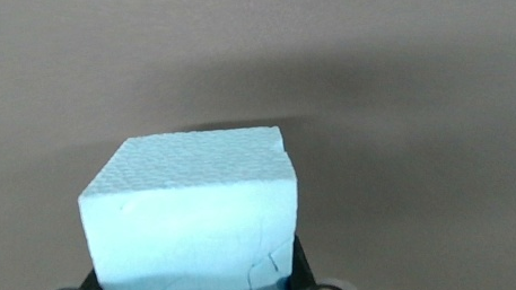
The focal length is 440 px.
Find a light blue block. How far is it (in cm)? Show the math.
Position in the image: (190, 212)
Endpoints: (90, 252), (291, 252)
Size in the image = 291 - 90 = 201 px
Actual size: about 5.6 cm
Depth = focal length * actual size / size in the image = 440 * 5.6 / 201 = 12.3 cm
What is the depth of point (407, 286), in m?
0.238
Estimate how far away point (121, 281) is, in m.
0.123
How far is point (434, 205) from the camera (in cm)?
22.7
